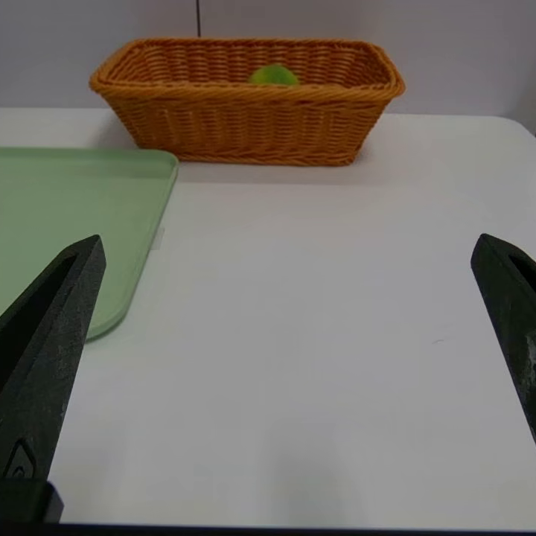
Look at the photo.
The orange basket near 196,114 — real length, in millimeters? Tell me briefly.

Lengthwise, the orange basket near 196,114 comes in at around 255 millimeters.

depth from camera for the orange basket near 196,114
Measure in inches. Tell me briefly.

From where the picture was taken, the orange basket near 196,114 is about 17.7 inches away.

